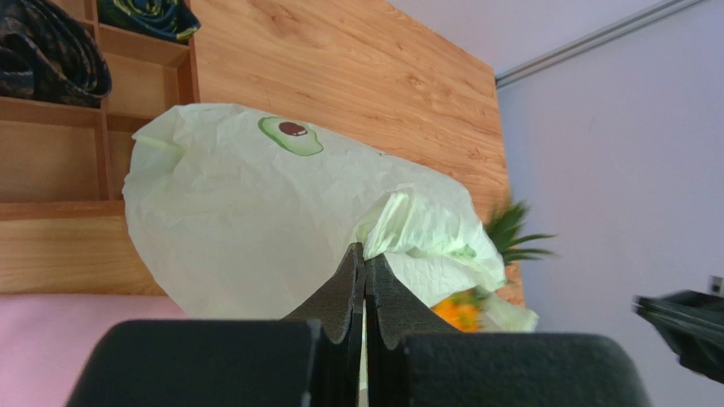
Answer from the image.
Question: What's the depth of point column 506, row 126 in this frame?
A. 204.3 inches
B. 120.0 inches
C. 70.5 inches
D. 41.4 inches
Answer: D.

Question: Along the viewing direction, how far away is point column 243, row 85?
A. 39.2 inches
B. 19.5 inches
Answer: B.

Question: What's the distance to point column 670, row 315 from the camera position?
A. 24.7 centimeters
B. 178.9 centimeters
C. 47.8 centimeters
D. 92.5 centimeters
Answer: A.

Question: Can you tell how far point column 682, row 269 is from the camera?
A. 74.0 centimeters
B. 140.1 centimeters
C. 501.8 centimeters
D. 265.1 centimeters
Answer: A.

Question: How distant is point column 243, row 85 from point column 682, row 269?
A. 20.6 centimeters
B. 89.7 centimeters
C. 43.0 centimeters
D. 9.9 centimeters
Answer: B.

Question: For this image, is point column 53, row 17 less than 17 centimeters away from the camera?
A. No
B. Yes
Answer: A.

